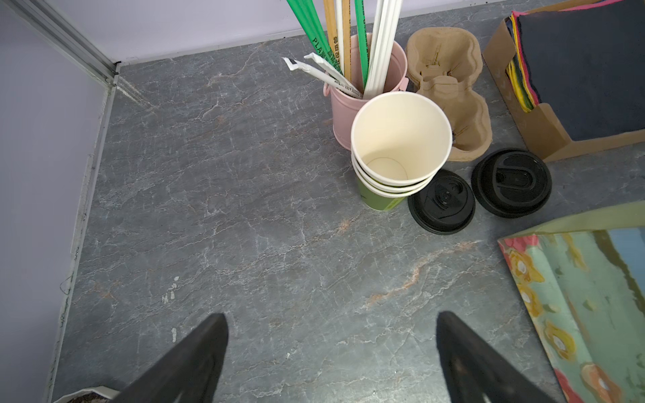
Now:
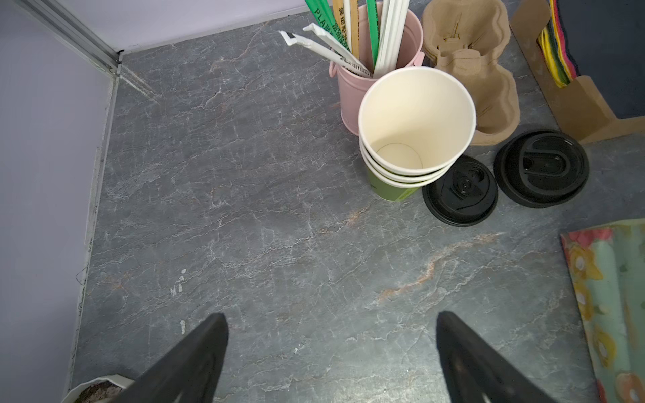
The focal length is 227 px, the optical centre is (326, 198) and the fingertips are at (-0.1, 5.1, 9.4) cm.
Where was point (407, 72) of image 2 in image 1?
[393, 95]
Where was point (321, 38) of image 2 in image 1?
[319, 65]
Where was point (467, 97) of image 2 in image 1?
[445, 119]
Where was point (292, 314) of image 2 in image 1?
[284, 319]
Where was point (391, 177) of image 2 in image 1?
[380, 187]
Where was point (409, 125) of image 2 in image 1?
[395, 141]
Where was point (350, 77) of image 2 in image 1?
[343, 98]
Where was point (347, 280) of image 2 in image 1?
[338, 286]
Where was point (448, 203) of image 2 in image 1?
[431, 213]
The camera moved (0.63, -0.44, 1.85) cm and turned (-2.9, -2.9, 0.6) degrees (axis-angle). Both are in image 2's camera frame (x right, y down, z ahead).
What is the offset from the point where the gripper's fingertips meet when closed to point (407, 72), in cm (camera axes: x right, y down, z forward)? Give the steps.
Match in image 1: (393, 95)
Lens distortion: small
With the camera's turn undone = (393, 95) rotated by (2.9, 2.9, -0.6) degrees = (406, 78)
Shift in y = 78 - 72 = 6 px, too small to triangulate
Depth by eye ≈ 19.1 cm
Right of the camera ≈ 6.8 cm
Down from the camera ≈ -10.0 cm
From the fingertips = (right, down, depth) - fingertips = (6.8, -10.0, 19.1) - (-0.1, 5.1, 9.4) = (6.9, -15.1, 9.7) cm
Would the fingertips close on that exact spot? no
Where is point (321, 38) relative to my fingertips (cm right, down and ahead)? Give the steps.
Match in image 1: (319, 65)
Lens distortion: small, but non-square pixels can throw off triangulation
Depth by eye ≈ 17.7 cm
Right of the camera ≈ -0.4 cm
Down from the camera ≈ -11.7 cm
From the fingertips = (right, down, depth) - fingertips = (-0.4, -11.7, 17.7) - (-0.1, 5.1, 9.4) = (-0.3, -16.8, 8.3) cm
Would the fingertips close on that exact spot? no
